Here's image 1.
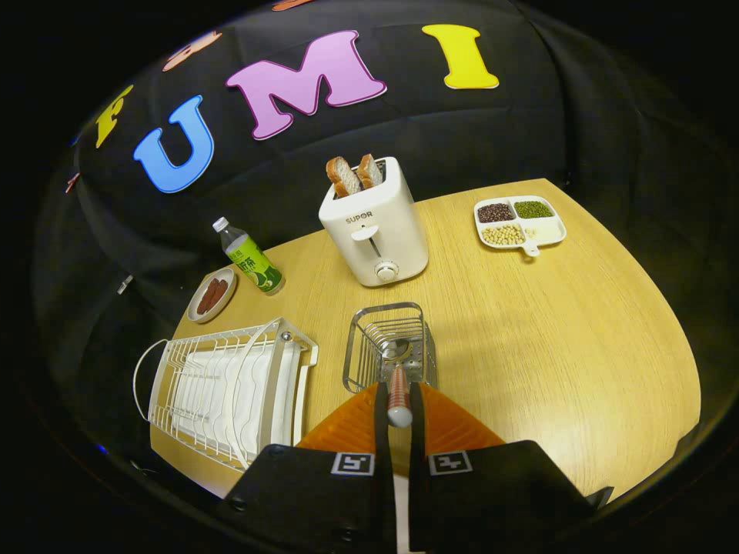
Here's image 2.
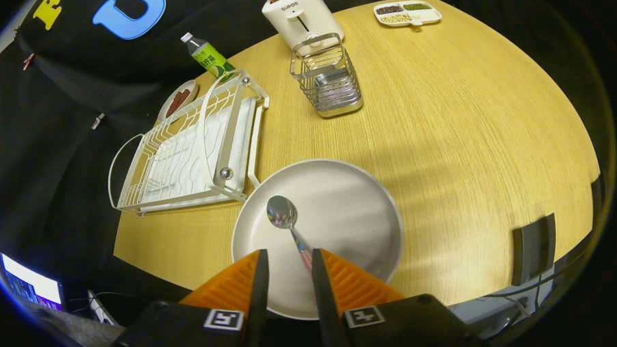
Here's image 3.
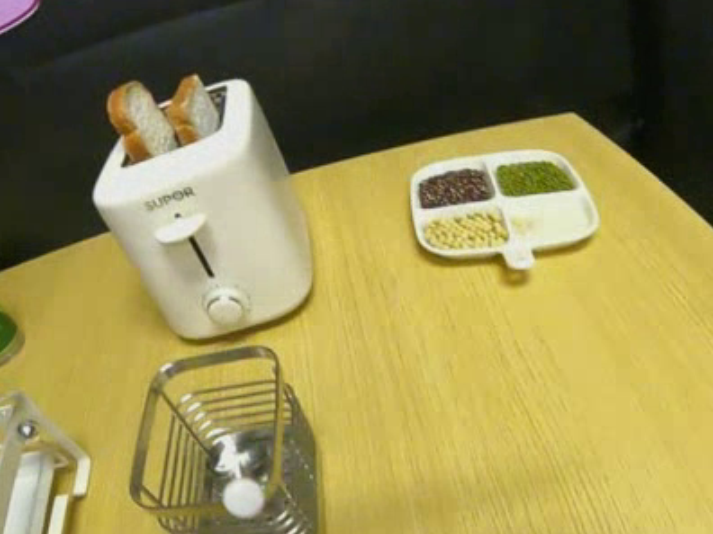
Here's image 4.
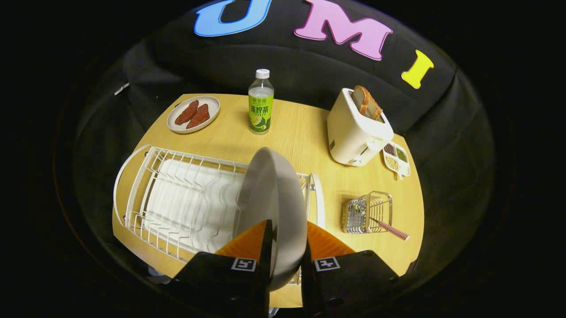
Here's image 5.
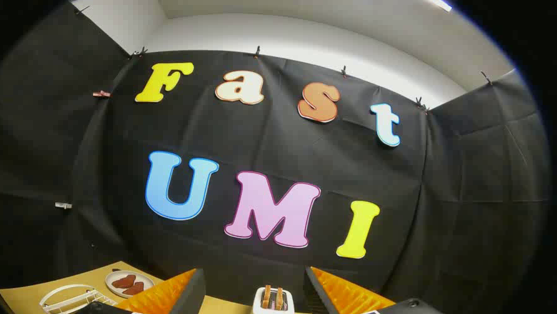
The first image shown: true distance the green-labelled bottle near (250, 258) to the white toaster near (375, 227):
28.9 cm.
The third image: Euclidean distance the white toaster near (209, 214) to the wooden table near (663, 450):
33.8 cm.
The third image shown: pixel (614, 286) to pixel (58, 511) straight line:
44.5 cm.
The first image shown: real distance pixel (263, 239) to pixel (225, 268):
16.4 cm.
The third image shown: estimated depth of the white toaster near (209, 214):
39.7 cm.
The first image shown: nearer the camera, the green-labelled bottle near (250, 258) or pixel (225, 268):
The green-labelled bottle near (250, 258).
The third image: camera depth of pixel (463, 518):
29.1 cm.
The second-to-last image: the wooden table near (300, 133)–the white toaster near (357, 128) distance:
19.8 cm.
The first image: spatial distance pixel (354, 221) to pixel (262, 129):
49.5 cm.
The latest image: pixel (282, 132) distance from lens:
94.1 cm.
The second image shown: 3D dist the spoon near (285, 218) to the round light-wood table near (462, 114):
27.0 cm.
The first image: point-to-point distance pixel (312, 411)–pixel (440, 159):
71.1 cm.
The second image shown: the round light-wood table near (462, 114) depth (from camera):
22.7 cm.
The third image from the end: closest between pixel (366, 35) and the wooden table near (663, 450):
The wooden table near (663, 450).
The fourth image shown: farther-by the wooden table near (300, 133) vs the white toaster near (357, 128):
16.1 cm.
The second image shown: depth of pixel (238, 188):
31.0 cm.
